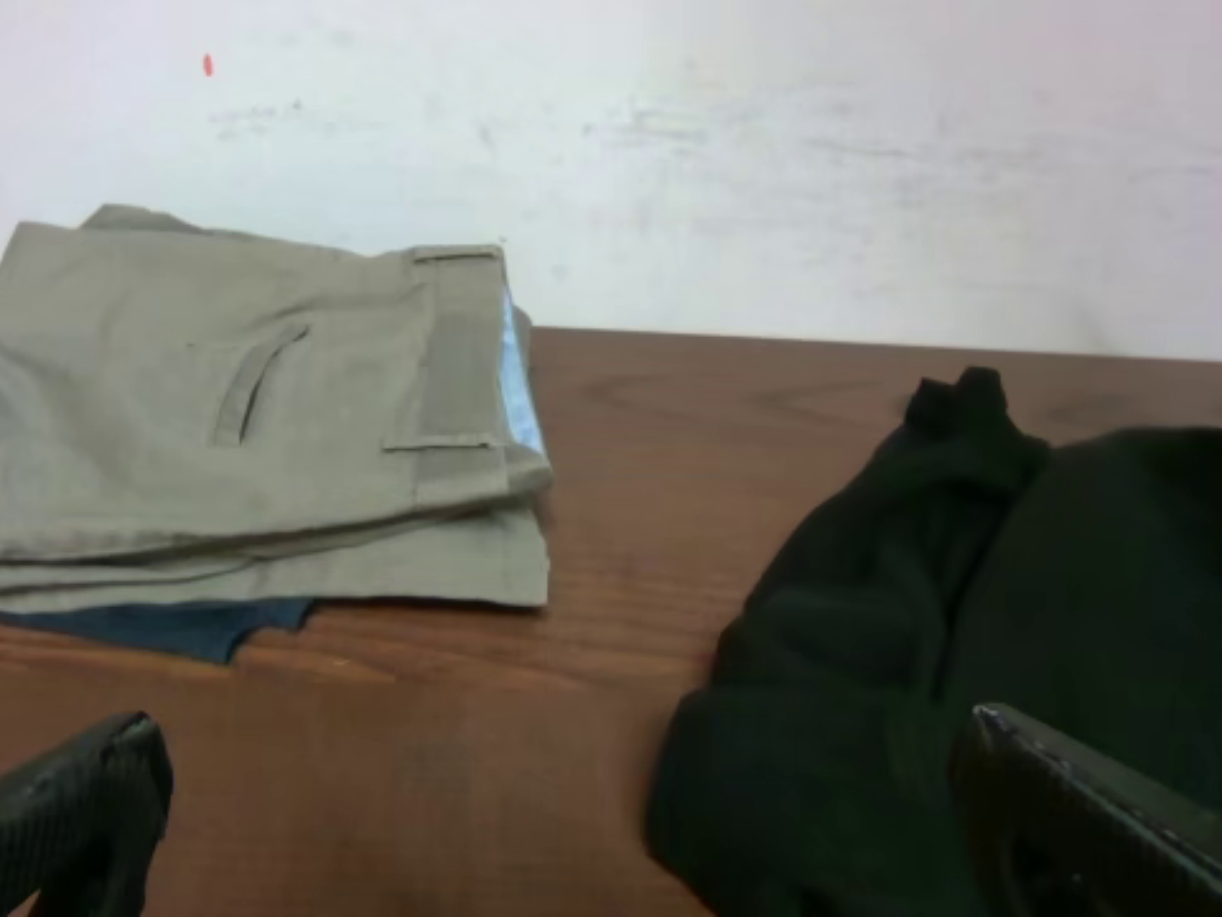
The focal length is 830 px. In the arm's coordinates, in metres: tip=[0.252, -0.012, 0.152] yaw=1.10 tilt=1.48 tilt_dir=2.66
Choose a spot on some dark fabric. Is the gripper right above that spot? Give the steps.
Dark fabric: at (1019, 574)
Where the gripper would land: below the picture
Offset right in the picture ≈ 0.208 m
Offset up in the picture ≈ 0.213 m
Picture right, in the arm's axes = (cos(yaw), sin(yaw)) = (cos(1.10), sin(1.10)) = (0.454, 0.891)
Picture up, in the arm's axes = (-sin(yaw), cos(yaw)) = (-0.891, 0.454)
Move = offset right * picture right + offset up * picture up = 0.208 * (0.454, 0.891) + 0.213 * (-0.891, 0.454) = (-0.095, 0.282) m
New position = tip + move = (0.252, -0.012) + (-0.095, 0.282) = (0.157, 0.270) m
Length of the move = sqrt((-0.095)^2 + 0.282^2) = 0.298 m
Lined up (within 0.02 m)? 0.298 >= 0.02, so no
